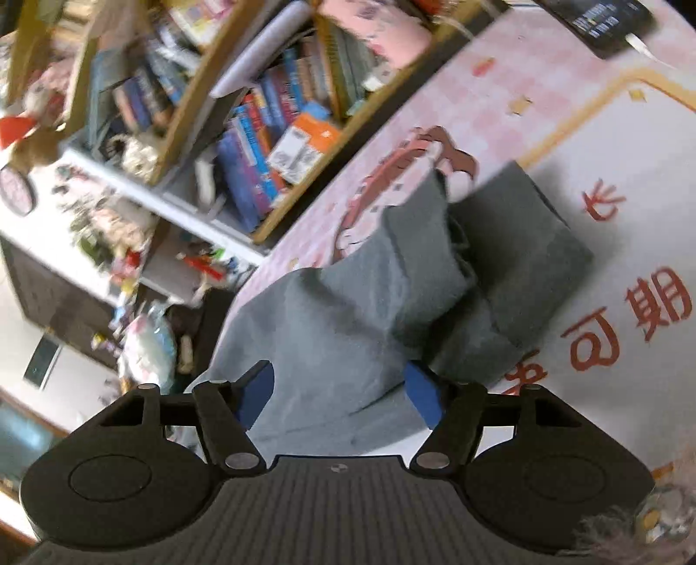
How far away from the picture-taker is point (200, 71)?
43.3cm

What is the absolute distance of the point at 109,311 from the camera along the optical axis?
155.3 cm

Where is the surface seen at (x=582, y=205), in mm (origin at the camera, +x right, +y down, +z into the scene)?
(128, -44, 130)

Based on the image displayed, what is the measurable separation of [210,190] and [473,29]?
0.60 metres

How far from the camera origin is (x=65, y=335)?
1936 mm

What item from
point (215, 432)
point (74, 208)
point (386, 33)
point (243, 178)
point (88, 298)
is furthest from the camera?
point (88, 298)

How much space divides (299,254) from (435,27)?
440mm

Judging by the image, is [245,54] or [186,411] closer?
[186,411]

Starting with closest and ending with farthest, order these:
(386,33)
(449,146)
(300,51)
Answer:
(449,146) < (386,33) < (300,51)

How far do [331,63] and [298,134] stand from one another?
5.78 inches

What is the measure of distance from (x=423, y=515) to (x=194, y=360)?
82.8 cm

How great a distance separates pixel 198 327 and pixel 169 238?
1.528 feet

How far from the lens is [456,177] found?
244 mm

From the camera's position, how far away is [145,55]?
445mm

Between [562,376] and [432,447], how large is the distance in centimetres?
8.8

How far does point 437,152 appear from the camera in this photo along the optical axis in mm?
288

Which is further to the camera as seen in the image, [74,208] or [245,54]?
[74,208]

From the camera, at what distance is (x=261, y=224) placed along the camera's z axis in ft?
2.50

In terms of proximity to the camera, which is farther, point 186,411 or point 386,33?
point 386,33

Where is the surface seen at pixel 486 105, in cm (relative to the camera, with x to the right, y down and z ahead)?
(14.2, -17.4, 24.9)

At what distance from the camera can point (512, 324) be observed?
0.13 m

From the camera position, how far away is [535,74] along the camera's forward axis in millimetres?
198

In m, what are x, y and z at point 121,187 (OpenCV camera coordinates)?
(-0.489, -0.231, 0.593)
